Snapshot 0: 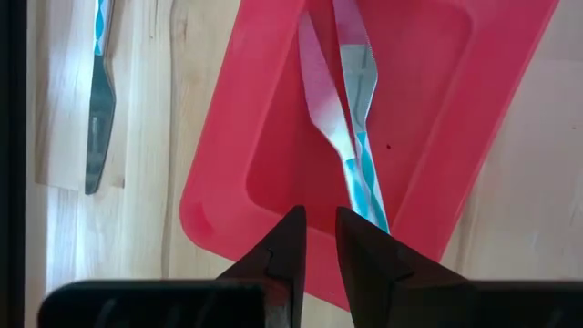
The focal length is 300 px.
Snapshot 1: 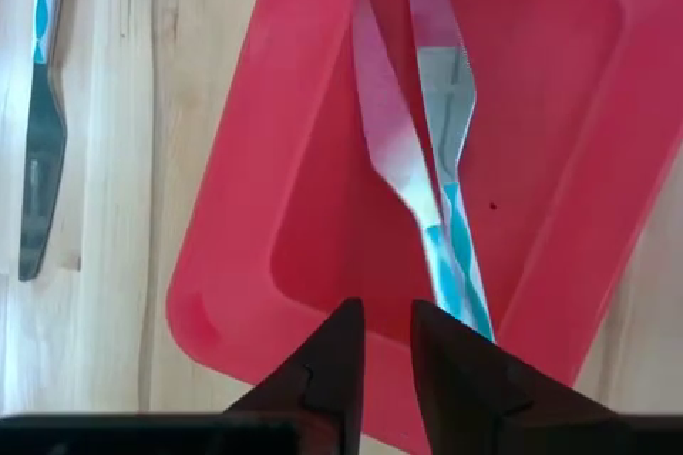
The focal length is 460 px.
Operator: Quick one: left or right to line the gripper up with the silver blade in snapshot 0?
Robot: left
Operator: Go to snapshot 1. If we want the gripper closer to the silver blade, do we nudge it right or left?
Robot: left
